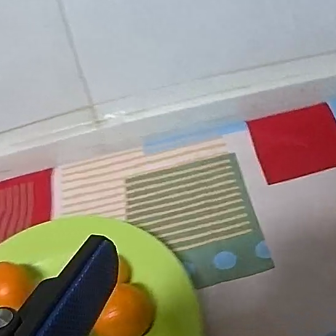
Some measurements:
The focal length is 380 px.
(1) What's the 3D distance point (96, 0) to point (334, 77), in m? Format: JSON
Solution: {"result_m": 0.25}
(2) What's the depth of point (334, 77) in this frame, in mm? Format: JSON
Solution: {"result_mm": 357}
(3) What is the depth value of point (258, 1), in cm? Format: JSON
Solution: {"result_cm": 32}
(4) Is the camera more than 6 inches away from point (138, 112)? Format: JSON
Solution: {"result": true}
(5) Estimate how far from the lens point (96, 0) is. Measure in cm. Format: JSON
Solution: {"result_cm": 32}
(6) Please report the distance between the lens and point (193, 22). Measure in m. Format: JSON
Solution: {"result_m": 0.34}
